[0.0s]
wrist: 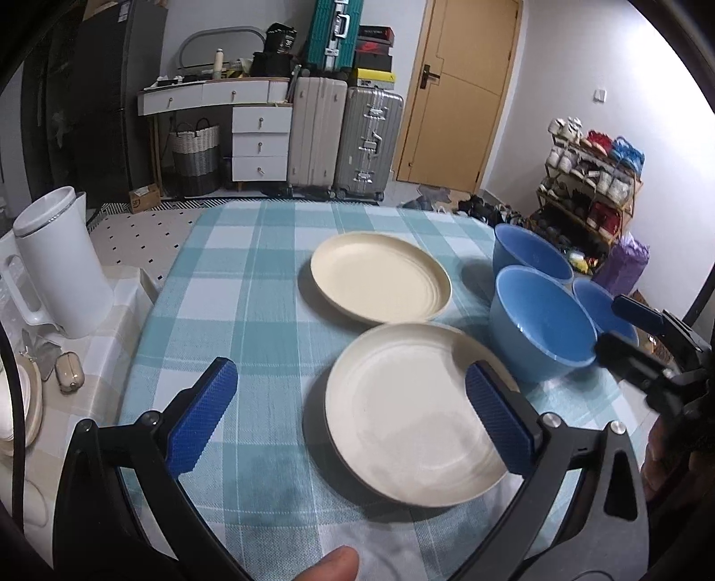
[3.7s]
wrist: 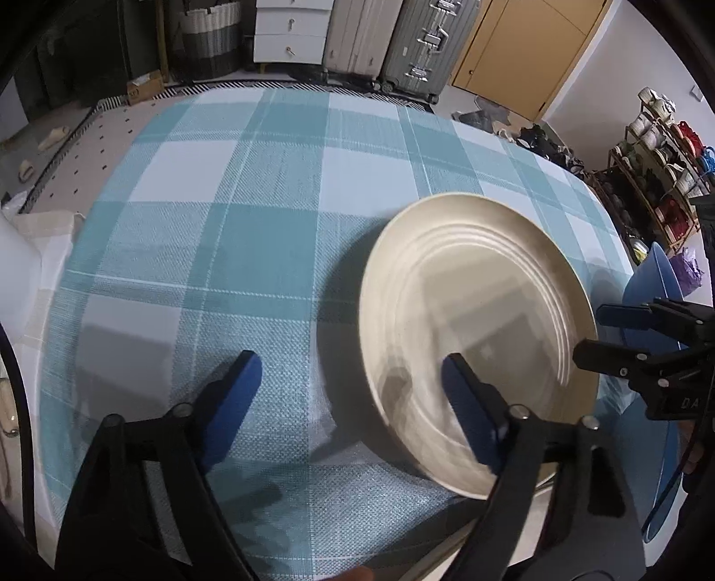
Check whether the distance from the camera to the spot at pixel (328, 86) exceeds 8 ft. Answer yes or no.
no

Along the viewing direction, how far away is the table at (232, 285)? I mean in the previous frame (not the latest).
The camera is 1.3 ft from the table at (232, 285).

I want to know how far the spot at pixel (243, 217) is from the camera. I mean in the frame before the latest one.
I'd estimate 1.9 ft.

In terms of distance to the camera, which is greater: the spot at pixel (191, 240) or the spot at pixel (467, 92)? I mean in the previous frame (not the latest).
My answer is the spot at pixel (467, 92).

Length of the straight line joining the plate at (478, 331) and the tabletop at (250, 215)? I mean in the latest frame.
Roughly 0.6 ft.

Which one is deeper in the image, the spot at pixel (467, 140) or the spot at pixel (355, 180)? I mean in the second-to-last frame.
The spot at pixel (467, 140) lies farther out.

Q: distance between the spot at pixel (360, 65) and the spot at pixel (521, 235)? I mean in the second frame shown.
Around 5.3 ft, point to point.

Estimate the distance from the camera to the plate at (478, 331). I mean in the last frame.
About 0.6 ft.

